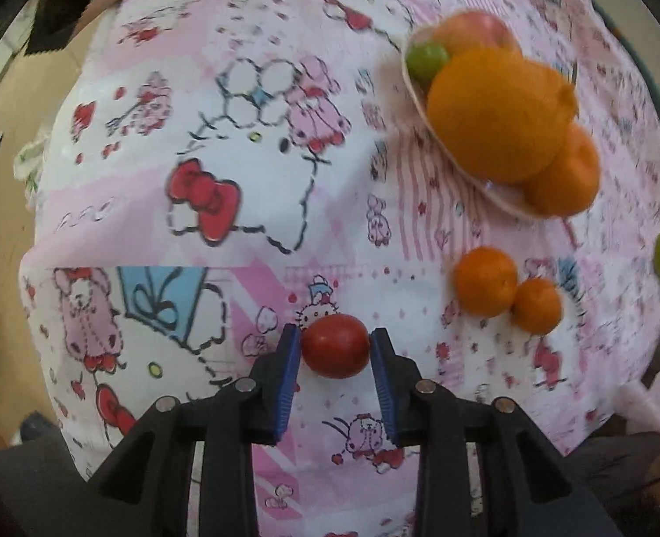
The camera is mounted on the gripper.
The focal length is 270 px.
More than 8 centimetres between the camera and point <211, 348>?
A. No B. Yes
B
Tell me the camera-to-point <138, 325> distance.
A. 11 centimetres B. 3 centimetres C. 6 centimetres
A
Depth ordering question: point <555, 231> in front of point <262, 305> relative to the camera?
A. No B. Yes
A
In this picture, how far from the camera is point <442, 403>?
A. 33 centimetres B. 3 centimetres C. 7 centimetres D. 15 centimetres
C
